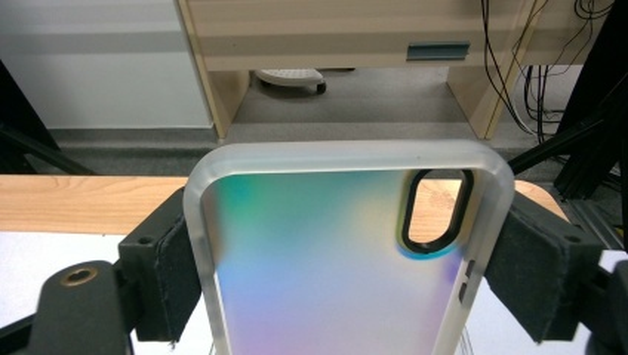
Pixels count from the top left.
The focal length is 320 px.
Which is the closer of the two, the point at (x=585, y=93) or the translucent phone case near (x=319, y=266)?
the translucent phone case near (x=319, y=266)
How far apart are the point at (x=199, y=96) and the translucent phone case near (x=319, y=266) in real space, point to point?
55.0 inches
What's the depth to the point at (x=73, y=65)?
50.4 inches
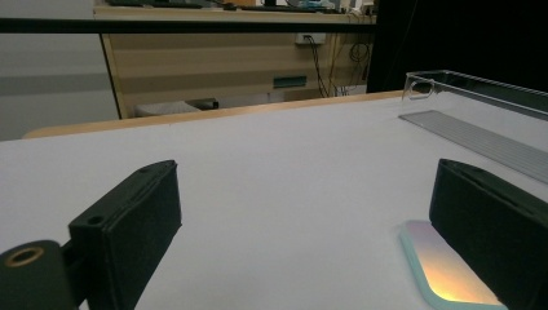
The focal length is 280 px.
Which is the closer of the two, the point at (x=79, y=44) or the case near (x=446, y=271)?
the case near (x=446, y=271)
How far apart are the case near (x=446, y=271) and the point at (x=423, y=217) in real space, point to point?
2.4 inches
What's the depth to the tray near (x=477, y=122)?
15.3 inches
